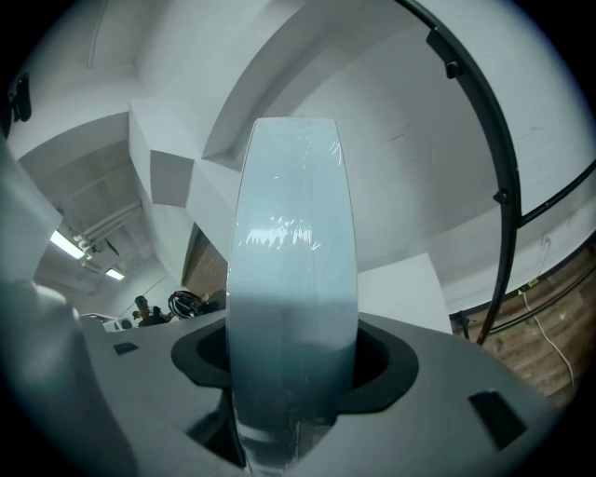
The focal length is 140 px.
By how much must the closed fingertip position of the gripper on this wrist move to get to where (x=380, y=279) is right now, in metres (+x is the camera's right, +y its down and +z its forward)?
(0.242, 0.061, 0.245)

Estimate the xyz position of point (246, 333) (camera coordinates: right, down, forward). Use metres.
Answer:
(-0.026, 0.049, 0.063)

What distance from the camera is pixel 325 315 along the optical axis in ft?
0.225

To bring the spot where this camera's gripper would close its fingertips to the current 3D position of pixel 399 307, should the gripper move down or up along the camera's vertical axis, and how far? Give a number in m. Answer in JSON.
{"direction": "down", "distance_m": 0.098}

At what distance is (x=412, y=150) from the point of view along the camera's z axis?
324 mm

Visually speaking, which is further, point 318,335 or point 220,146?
point 220,146

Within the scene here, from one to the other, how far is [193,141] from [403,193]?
0.865 metres

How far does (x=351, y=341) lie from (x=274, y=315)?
0.047 m

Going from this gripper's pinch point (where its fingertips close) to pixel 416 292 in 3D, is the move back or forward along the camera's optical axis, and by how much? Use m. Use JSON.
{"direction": "forward", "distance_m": 0.140}

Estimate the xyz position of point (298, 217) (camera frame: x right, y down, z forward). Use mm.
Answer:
(1, -13, 81)

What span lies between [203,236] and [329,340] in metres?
1.505

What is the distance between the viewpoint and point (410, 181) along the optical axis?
376mm

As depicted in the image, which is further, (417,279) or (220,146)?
(220,146)

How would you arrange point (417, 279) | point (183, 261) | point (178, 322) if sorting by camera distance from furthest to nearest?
point (183, 261)
point (417, 279)
point (178, 322)

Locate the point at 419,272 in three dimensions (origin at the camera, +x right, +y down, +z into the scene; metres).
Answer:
(0.302, 0.082, 0.276)

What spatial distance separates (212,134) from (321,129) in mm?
575

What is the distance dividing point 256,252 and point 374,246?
2.006 feet

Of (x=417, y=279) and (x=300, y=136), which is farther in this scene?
(x=417, y=279)

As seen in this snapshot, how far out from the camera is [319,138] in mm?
97

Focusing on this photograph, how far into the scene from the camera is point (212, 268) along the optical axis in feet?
5.137

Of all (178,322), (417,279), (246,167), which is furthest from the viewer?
(417,279)

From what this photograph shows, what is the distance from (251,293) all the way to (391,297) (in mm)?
350

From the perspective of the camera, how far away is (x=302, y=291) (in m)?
0.070

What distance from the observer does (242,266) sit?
72 mm

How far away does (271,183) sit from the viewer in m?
0.086

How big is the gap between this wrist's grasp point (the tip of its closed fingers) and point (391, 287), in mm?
326

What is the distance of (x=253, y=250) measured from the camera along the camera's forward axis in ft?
0.243
